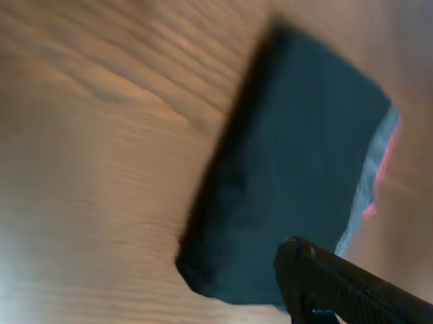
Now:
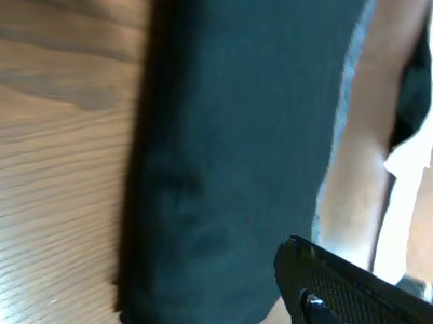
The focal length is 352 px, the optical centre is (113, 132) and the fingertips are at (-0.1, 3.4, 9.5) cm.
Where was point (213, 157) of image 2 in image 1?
[257, 172]
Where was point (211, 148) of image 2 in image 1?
[257, 169]
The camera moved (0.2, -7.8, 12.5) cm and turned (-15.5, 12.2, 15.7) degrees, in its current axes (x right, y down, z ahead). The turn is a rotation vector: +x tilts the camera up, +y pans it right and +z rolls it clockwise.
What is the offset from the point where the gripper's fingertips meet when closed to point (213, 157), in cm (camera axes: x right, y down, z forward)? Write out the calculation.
Match in image 1: (257, 172)
Lens distortion: small
Corrected for the turn = (257, 172) rotated by (15.5, -12.2, -15.7) degrees = (170, 48)
Disparity in y = 48 - 157 = -109 px
Pixels from centre = 48 - 132 = -84 px
Depth = (focal length * move down - pixels from centre * move ahead) / disparity = (352 * (-7.8) - (-84) * 12.5) / (-109) = (-2745.6 - (-1050)) / (-109) = -1695.6 / (-109) = 15.6 cm
Right of the camera = (x - centre x) * depth / focal length = (213 - 113) * 15.6 / 352 = 4.4 cm
Down from the camera = (y - centre y) * depth / focal length = (157 - 132) * 15.6 / 352 = 1.1 cm
Offset = (right, down, depth) - fingertips = (4.4, 1.1, 15.6) - (-0.1, 3.4, 9.5) = (4.5, -2.3, 6.1) cm
Between the fingers? no
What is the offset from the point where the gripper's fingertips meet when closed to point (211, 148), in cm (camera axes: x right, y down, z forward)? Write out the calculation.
Match in image 1: (257, 169)
Lens distortion: small
Corrected for the turn = (257, 169) rotated by (15.5, -12.2, -15.7) degrees = (169, 46)
Disparity in y = 46 - 148 = -102 px
Pixels from centre = 46 - 132 = -86 px
Depth = (focal length * move down - pixels from centre * move ahead) / disparity = (352 * (-7.8) - (-86) * 12.5) / (-102) = (-2745.6 - (-1075)) / (-102) = -1670.6 / (-102) = 16.4 cm
Right of the camera = (x - centre x) * depth / focal length = (211 - 113) * 16.4 / 352 = 4.6 cm
Down from the camera = (y - centre y) * depth / focal length = (148 - 132) * 16.4 / 352 = 0.7 cm
Offset = (right, down, depth) - fingertips = (4.6, 0.7, 16.4) - (-0.1, 3.4, 9.5) = (4.7, -2.7, 6.9) cm
Between the fingers? no
